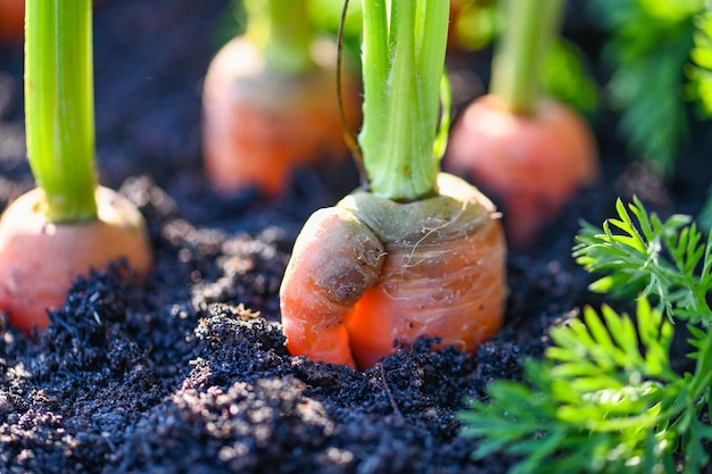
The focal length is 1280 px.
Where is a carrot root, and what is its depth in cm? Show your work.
Position in the image: (403, 274)
Opposite edges: (282, 306), (503, 244)
Apparent size = √((503 - 282)² + (306 - 244)²) = 230 px
Actual size ≈ 5.2 cm
Distance from the camera = focal length × actual size / apparent size = 1280 × 5.2 / 230 = 28.9 cm
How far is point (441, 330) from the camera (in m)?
0.294
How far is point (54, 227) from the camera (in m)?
0.308
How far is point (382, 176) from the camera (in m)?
0.295
